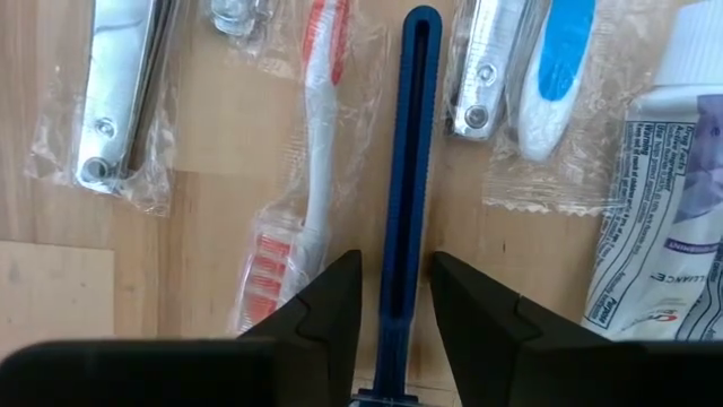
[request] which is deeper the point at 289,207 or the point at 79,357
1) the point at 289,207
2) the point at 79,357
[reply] 1
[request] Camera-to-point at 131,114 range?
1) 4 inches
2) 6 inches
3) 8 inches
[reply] 1
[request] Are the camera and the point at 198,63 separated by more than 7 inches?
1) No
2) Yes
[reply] 1
